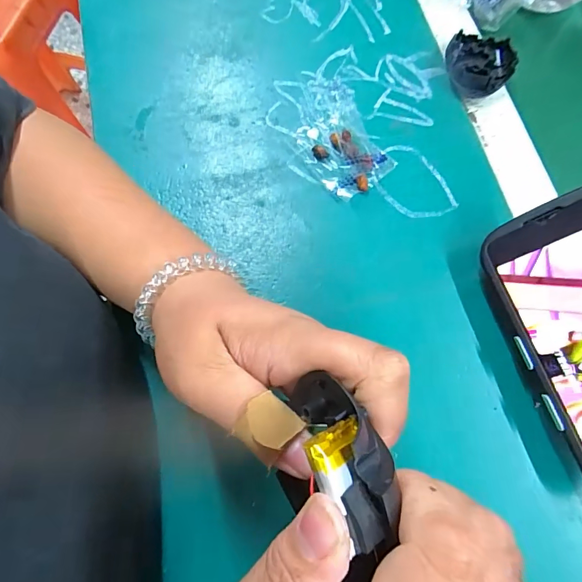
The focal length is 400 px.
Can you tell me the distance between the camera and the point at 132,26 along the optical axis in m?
0.364

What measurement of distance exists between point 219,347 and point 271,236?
160 millimetres

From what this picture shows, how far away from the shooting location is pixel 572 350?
9.20 inches

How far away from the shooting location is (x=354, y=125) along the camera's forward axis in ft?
1.052

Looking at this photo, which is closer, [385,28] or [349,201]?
[349,201]

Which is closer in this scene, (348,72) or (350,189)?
(350,189)

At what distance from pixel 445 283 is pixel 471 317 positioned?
0.096ft

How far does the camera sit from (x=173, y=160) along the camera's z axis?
12.45 inches

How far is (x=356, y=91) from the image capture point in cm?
33.1

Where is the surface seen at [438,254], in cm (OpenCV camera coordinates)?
(10.7, -2.6, 28.7)

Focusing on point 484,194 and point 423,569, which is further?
point 484,194

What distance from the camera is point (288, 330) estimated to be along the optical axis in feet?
0.467

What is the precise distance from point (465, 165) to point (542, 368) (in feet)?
0.529

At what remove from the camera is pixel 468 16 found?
35.8 centimetres

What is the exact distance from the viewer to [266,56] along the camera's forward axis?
34.4 centimetres

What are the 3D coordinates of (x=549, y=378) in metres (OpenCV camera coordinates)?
(0.156, 0.053, 0.239)

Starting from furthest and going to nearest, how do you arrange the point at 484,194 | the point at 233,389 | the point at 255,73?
the point at 255,73 → the point at 484,194 → the point at 233,389

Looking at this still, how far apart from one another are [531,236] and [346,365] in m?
0.191

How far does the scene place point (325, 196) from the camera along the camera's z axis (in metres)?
0.302

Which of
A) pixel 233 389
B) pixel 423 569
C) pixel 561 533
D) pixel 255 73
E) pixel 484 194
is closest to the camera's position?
pixel 423 569

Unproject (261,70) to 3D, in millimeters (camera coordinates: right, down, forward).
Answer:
(-25, -187, 338)

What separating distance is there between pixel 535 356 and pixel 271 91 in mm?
280

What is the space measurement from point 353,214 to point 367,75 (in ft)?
0.430
